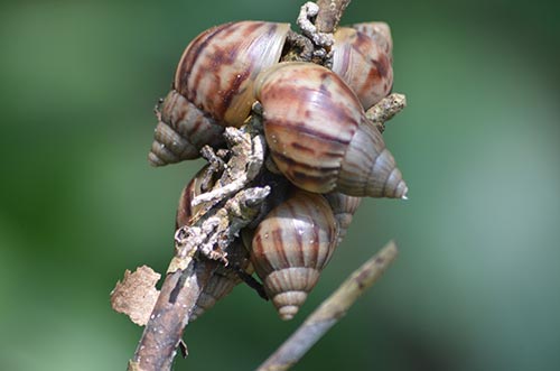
**Question:** Need depth of the point at (318, 209) from the camera.
A. 895 mm
B. 435 mm
C. 304 mm
D. 624 mm
**Answer:** B

**Question:** What is the depth value of the brown striped shell @ (324, 133)?
A. 77 mm
B. 136 mm
C. 420 mm
D. 239 mm
**Answer:** C

**Question:** What's the z-distance of the dried leaf fragment @ (136, 294) from the camera?
A. 453 mm
B. 1364 mm
C. 786 mm
**Answer:** A

**Question:** Work out how far the point at (250, 219) is from the camera's viewpoint.
A. 1455 mm
B. 431 mm
C. 792 mm
**Answer:** B

